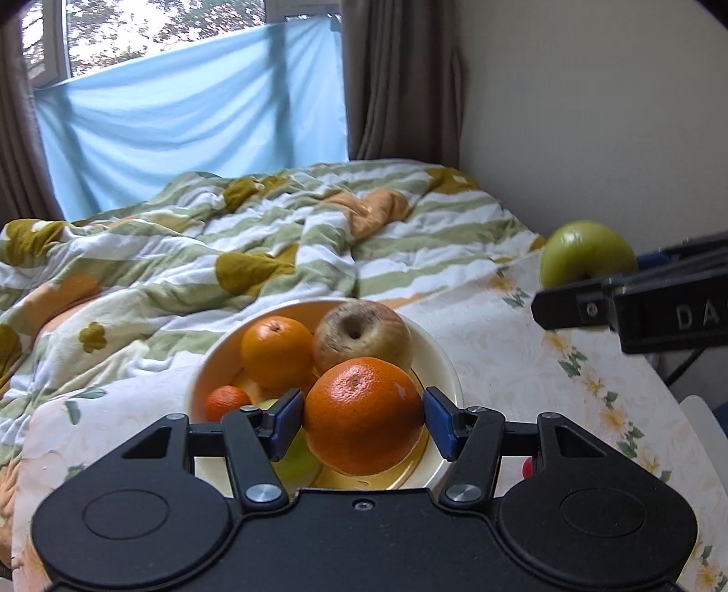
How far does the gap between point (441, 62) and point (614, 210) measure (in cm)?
85.1

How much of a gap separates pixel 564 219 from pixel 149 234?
112.7 cm

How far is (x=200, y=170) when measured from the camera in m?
1.185

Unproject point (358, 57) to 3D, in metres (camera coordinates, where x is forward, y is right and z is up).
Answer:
(0.971, -0.021, 0.951)

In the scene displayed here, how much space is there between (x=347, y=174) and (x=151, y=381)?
957 mm

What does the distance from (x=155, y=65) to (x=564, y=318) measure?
1.479 meters

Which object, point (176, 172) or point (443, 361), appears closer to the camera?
point (443, 361)

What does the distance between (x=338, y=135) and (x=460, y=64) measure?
0.605 m

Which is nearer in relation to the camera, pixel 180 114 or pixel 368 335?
pixel 368 335

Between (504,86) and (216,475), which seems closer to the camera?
(216,475)

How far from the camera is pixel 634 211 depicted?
59.0 centimetres

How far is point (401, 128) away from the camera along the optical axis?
1.211 meters

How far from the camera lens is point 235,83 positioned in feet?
3.327

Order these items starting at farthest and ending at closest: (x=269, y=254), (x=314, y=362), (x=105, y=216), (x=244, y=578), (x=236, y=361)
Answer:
(x=105, y=216), (x=269, y=254), (x=236, y=361), (x=314, y=362), (x=244, y=578)

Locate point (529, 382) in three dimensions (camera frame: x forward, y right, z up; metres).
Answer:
(0.266, 0.144, -0.056)

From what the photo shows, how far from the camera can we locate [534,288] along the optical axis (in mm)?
355

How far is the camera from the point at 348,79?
1.051 meters

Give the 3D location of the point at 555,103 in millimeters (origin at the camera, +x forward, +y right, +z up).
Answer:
(691, 532, 596)

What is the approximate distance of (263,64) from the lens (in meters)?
1.002

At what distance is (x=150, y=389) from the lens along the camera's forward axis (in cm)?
26.5

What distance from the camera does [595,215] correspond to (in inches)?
28.04

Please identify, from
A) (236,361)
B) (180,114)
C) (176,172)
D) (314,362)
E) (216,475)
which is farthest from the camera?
(176,172)

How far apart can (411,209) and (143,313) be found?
0.688 m
